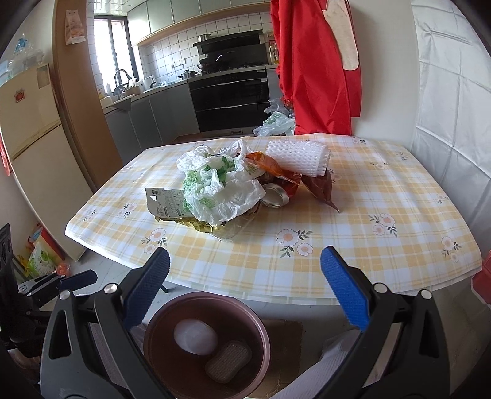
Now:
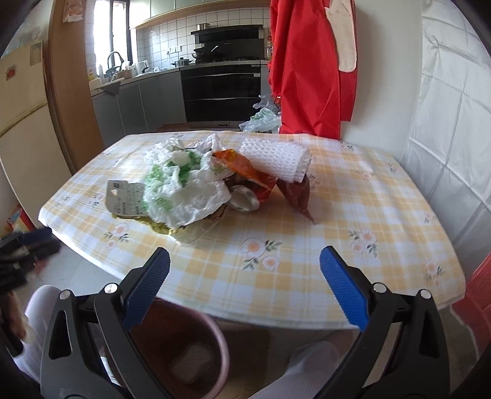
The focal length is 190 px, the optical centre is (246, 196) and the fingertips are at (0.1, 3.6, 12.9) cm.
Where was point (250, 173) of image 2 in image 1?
[278, 171]
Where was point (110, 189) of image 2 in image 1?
[149, 195]
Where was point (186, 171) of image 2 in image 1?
[223, 173]
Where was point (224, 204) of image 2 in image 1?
[260, 200]
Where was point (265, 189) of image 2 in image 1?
[293, 185]
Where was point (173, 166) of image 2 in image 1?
[210, 170]
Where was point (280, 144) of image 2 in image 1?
[302, 143]
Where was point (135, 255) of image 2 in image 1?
[177, 255]
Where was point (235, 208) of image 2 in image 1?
[267, 205]
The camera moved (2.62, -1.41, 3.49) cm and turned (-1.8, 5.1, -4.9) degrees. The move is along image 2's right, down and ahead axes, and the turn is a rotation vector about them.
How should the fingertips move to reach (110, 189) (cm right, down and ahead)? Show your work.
In image 1: (149, 195)
Lens distortion: too large to triangulate
Estimated depth ~ 24.8 cm
Right of the camera ~ -22.0 cm
Down from the camera ~ -1.2 cm
From the fingertips = (right, down, depth) - fingertips = (-22.0, -1.2, 24.8) - (0.1, 3.6, 12.9) = (-22.1, -4.8, 11.9) cm
Between the fingers? no
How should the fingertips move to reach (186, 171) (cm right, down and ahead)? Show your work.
In image 1: (223, 173)
Lens distortion: too large to triangulate
Estimated depth ~ 26.4 cm
Right of the camera ~ -8.6 cm
Down from the camera ~ -3.6 cm
From the fingertips = (right, down, depth) - fingertips = (-8.6, -3.6, 26.4) - (0.1, 3.6, 12.9) = (-8.7, -7.2, 13.5) cm
Between the fingers? no
